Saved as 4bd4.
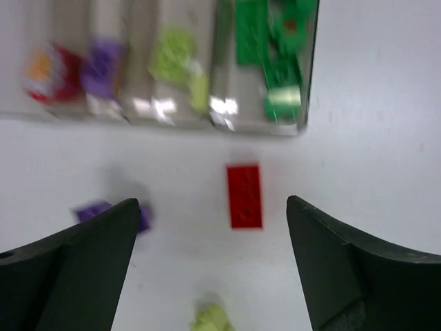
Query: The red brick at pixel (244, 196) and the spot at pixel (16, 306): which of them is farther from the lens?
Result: the red brick at pixel (244, 196)
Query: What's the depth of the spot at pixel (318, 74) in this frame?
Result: around 254 mm
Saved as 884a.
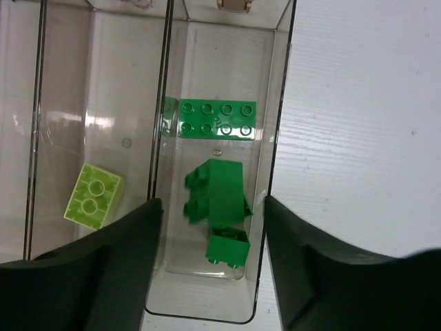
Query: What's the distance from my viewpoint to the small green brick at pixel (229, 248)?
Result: around 209 mm
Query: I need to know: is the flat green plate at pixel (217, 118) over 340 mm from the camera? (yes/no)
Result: no
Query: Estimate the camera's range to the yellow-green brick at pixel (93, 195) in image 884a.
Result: around 214 mm
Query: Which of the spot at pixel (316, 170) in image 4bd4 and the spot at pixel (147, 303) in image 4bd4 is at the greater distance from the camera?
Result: the spot at pixel (147, 303) in image 4bd4
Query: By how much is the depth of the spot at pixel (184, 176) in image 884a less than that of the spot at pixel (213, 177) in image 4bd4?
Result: 49 mm
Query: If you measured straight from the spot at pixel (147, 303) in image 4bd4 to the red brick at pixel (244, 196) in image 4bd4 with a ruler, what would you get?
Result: around 180 mm
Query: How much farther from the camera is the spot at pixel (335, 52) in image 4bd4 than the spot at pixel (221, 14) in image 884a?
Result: 34 mm
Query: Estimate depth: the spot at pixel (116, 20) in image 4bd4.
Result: around 289 mm
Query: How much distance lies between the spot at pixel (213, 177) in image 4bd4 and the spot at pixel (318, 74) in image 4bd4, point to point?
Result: around 143 mm
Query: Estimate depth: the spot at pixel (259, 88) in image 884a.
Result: around 232 mm
